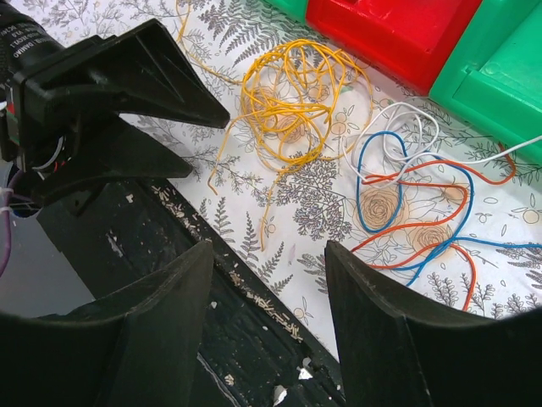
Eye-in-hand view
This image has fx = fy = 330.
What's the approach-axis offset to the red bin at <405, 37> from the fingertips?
15.4 centimeters
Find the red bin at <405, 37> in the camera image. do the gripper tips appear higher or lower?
lower
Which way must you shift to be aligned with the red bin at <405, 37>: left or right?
right
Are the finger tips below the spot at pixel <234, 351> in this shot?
no
